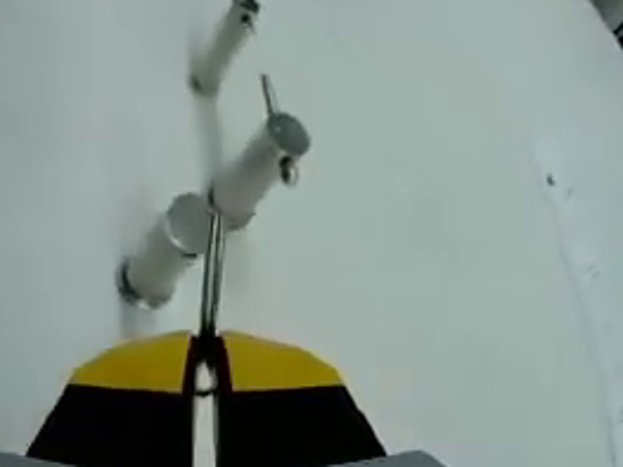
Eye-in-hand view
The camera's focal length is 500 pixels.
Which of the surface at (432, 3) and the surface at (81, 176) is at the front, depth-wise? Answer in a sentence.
The surface at (81, 176) sits closer.
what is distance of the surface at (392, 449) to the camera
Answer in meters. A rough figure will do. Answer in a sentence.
It's 0.23m away.
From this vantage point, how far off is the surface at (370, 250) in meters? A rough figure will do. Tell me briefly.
About 0.27m from the camera.
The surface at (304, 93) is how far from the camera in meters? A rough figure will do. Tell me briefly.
Somewhere near 0.30m.
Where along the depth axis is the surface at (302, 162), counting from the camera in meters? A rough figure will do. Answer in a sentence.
Its depth is about 0.27m.
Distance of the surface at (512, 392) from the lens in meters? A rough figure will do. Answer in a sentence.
I'd say 0.29m.
